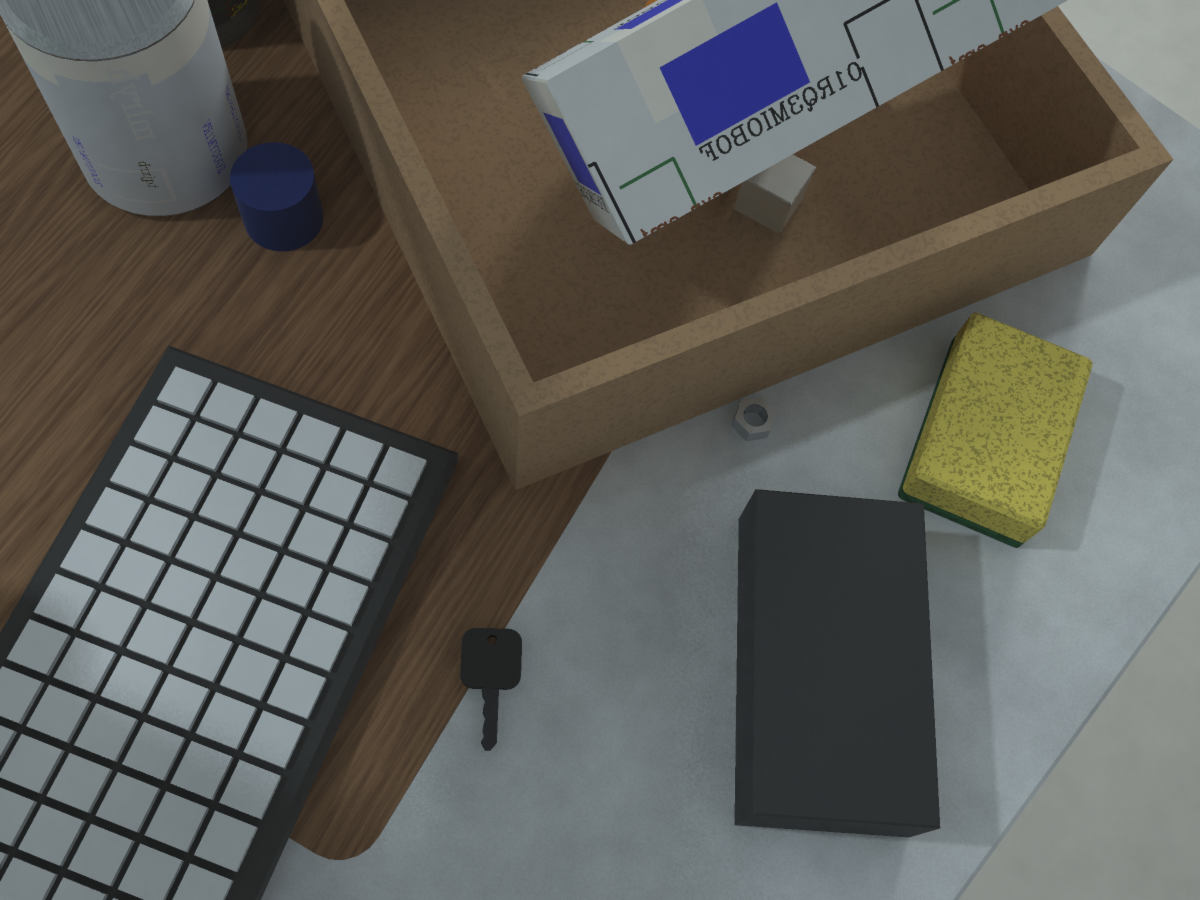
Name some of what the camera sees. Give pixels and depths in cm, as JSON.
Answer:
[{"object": "block", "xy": [775, 192], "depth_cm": 53.9}, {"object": "box", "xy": [834, 667], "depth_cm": 44.7}]

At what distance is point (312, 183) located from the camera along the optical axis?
1.691 feet

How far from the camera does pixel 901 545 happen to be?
468mm

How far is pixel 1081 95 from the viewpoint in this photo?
0.525 metres

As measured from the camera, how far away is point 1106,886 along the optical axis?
135.6cm

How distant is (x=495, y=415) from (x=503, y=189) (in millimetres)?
132

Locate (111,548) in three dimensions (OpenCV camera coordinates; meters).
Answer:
(-0.188, 0.038, 0.462)

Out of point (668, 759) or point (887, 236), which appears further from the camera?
point (887, 236)

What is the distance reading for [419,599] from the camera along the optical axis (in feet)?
1.579

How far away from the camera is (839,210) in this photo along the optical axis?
56.8 cm

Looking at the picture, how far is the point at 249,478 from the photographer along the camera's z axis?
1.566ft

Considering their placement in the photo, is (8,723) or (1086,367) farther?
(1086,367)

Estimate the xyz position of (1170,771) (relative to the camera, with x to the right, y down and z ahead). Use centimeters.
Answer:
(67.1, 37.8, 141.3)

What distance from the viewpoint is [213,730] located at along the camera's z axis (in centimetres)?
43.9

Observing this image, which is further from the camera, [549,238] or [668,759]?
[549,238]

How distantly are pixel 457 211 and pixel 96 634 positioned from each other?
23.9 centimetres

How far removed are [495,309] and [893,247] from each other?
160 mm

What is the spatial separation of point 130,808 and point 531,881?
5.74 inches
